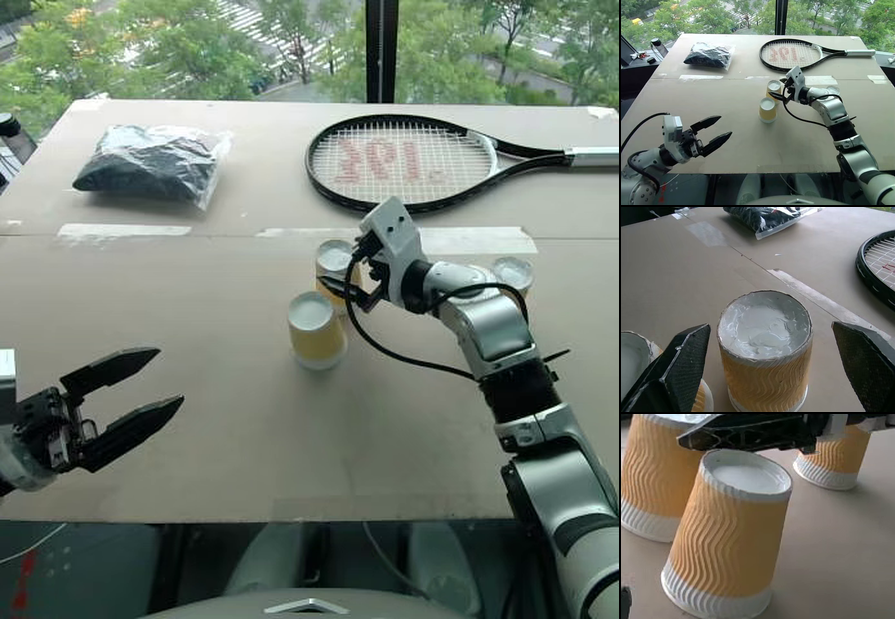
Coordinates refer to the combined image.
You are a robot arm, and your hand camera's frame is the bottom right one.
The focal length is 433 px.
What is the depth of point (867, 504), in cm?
43.3
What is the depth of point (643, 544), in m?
0.289
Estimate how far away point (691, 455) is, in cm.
27.5
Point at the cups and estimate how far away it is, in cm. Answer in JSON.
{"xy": [728, 535], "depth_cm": 23.4}
